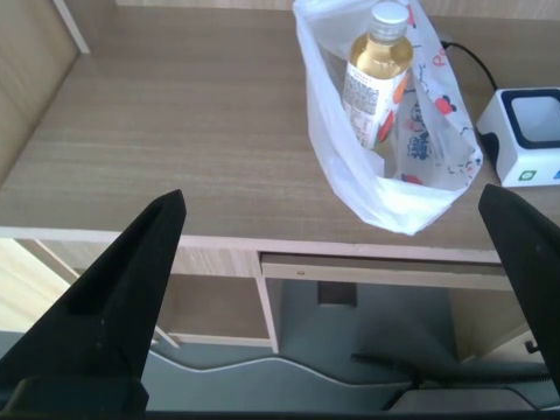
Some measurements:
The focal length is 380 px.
Operator: Depth to the spot at (141, 95), please. Report lengths in cm. Reply in plain English.
Robot: The spot at (141, 95) sits about 56.0 centimeters away.
Operator: Say which is more distant from the camera: the spot at (64, 113) or the spot at (312, 358). Reply in plain English.
Robot: The spot at (312, 358) is farther.
Operator: The spot at (156, 111) and the spot at (379, 296): how much farther off is the second one, in cm? Reply in plain English.
Robot: Approximately 55.8 centimeters.
Operator: Estimate how far from the lens the spot at (253, 133) is. Report lengths in cm. Reply in plain English.
Robot: I'd say 51.4 centimeters.
Operator: Where along the depth axis is the spot at (464, 219), counting from the camera, in cm? Reply in plain English.
Robot: Looks like 43.8 centimeters.
Operator: Say how far the spot at (141, 95) is from the spot at (253, 133). Report lengths in cm. Reply in plain English.
Robot: My estimate is 18.1 centimeters.
Operator: In the actual world, the spot at (156, 111) is how far from the spot at (64, 113), in cm? Reply in plain English.
Robot: They're about 12.6 centimeters apart.
Operator: Estimate, in the real 3D scene, the distance from the spot at (464, 219) to the spot at (312, 358). Report lengths in cm. Reply in plain English.
Robot: About 70.2 centimeters.
